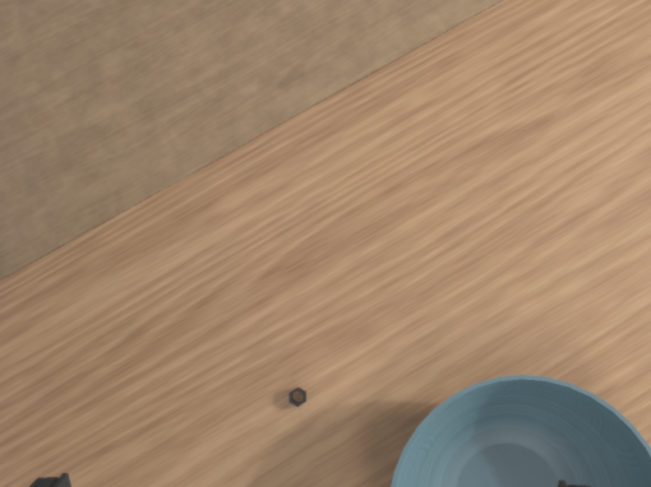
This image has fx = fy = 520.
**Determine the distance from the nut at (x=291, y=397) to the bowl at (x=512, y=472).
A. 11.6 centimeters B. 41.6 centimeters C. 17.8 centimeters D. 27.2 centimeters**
C

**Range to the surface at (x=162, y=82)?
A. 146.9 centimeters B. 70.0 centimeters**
A

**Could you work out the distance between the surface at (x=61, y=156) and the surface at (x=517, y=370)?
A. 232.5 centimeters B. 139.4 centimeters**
B

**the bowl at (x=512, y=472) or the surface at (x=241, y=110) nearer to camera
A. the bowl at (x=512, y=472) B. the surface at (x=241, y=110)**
A

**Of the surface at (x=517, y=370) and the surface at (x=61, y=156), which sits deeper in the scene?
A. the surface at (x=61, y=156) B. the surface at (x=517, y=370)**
A

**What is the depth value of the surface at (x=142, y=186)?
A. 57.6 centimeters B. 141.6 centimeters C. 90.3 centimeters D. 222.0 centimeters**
B

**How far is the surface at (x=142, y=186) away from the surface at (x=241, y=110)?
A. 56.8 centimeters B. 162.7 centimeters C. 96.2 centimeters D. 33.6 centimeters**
D

